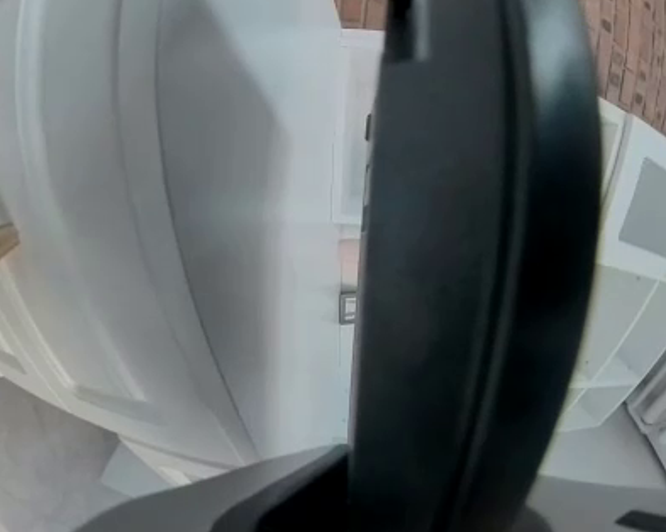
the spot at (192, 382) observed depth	12 centimetres
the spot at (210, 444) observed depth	14 centimetres
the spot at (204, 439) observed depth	14 centimetres
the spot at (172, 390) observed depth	12 centimetres
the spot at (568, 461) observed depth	54 centimetres
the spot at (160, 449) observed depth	16 centimetres
